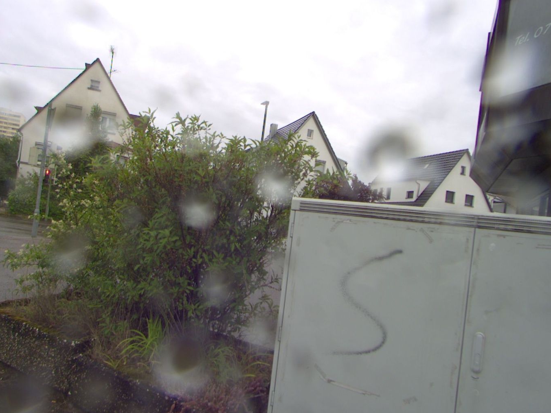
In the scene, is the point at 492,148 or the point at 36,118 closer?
the point at 492,148

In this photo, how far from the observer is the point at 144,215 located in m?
2.88

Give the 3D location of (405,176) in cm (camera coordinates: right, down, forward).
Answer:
(1342, -298, 4378)

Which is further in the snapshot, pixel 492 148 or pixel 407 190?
pixel 407 190

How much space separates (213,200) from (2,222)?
20075 millimetres

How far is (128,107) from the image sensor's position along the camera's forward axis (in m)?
2.96

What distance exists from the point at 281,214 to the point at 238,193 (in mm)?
484

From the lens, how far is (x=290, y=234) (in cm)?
269

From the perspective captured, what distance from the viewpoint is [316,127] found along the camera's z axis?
2.81m

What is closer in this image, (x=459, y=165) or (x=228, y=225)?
(x=228, y=225)

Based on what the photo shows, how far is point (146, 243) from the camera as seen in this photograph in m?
2.91

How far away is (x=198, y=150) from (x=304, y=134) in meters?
0.72

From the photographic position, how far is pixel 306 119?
314cm

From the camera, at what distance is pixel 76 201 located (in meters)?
23.6

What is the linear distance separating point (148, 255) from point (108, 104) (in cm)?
116

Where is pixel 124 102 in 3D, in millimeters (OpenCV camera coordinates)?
(-1215, -803, 3134)

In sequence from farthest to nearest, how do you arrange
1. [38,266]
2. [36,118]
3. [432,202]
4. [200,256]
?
[432,202], [36,118], [38,266], [200,256]

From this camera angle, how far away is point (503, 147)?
361 inches

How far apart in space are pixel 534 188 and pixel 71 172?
76.6ft

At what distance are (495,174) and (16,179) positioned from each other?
100ft

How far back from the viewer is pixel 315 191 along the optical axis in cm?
260

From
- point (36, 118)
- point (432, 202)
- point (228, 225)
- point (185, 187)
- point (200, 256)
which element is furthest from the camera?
point (432, 202)

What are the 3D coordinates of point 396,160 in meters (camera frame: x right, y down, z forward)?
(13.76, -4.99, 48.20)
